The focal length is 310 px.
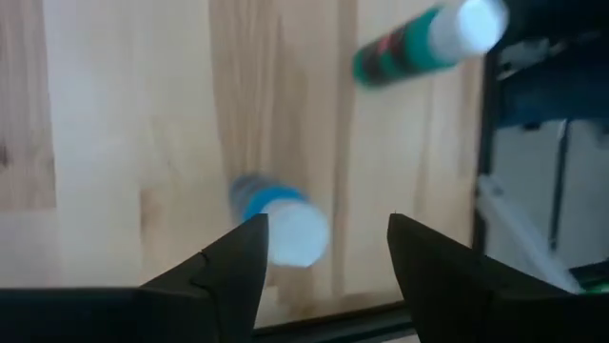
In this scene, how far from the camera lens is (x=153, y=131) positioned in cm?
19.3

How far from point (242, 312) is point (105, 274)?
6.48 inches

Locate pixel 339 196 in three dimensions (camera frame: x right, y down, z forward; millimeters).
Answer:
(26, 17, 242)

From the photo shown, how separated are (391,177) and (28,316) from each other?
0.24 m

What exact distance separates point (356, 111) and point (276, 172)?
0.257 feet

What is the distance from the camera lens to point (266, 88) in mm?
214

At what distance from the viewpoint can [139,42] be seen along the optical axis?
0.18m

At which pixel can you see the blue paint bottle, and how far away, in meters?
[276,217], 0.132 meters

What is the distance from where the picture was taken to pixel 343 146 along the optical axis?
23.9 cm

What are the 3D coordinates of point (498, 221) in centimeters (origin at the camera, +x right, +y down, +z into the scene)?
(17.1, 4.2, 27.3)

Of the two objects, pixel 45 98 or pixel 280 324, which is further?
pixel 280 324

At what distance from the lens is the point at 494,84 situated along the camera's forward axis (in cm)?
28.3

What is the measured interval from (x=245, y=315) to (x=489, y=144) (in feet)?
0.95

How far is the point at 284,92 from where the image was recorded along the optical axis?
219mm

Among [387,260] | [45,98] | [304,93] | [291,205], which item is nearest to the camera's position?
[291,205]

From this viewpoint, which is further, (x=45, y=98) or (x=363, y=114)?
(x=363, y=114)

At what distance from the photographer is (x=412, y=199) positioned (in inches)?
10.50

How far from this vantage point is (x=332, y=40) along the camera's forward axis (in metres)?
0.23
